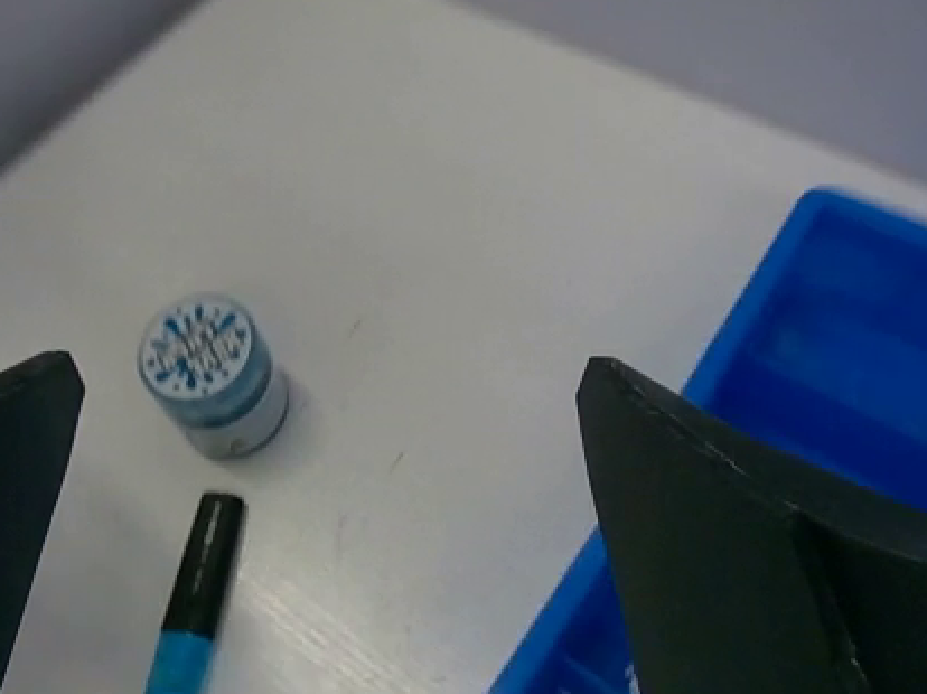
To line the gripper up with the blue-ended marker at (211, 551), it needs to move 0.069 m left.
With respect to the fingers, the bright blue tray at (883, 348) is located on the right.
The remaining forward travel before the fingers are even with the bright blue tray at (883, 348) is 0.180 m.
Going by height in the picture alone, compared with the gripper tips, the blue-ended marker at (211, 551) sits lower.
